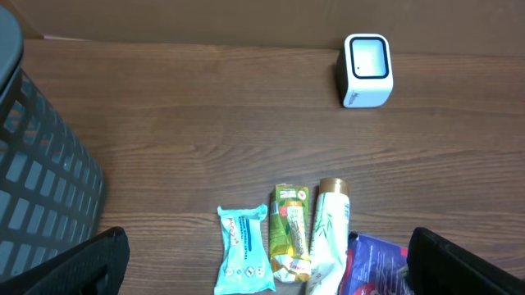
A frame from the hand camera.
Operator: Give the sideways, vertical and forward/back distances from the fingertips to the purple pack. Measure in centimetres. Format: JSON Count right and up and forward as positive.
Robot: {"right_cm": 14.4, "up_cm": -23.5, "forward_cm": 16.8}
Operator: What's the horizontal offset of the green packet located at (290, 197) from the tool tip in this view? Measure in centimetres. Format: JSON Count right as positive.
Robot: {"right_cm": 4.0}
Operator: lateral/vertical alignment correction for the teal packet located at (244, 278)
Measure in centimetres. Format: JSON Positive means right and up.
Robot: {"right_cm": -2.6, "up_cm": -25.0}
Operator: After going 40 cm forward, am I still short of the teal packet located at (244, 278)? Format: JSON
Robot: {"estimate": false}
Operator: How far off is the green packet located at (290, 197) from whoever took this picture? Measure in centimetres. Format: JSON
Robot: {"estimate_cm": 39.9}
